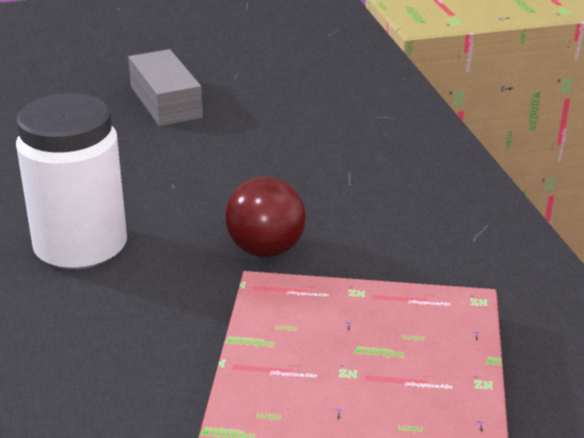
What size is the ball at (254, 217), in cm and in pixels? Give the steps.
Actual span ~ 5.5 cm
Edge pixels: (225, 217), (305, 217)
Apparent span = 305 - 225 = 80 px
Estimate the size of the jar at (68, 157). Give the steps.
Actual span ~ 12.0 cm
Edge pixels: (60, 94), (82, 268)
Apparent span = sqrt((82 - 60)**2 + (268 - 94)**2) = 175 px
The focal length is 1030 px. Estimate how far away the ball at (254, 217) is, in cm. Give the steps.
Distance from the camera = focal length * actual span / apparent span = 1030 * 5.5 / 80 = 70.8 cm
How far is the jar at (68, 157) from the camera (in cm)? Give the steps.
Distance from the camera = focal length * actual span / apparent span = 1030 * 12.0 / 175 = 70.6 cm
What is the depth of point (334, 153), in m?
0.86
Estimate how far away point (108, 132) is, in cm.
68.6
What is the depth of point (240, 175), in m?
0.83
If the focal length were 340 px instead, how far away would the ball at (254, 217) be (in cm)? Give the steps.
Distance from the camera = focal length * actual span / apparent span = 340 * 5.5 / 80 = 23.4 cm
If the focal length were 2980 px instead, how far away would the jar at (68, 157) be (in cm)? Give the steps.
Distance from the camera = focal length * actual span / apparent span = 2980 * 12.0 / 175 = 204.3 cm
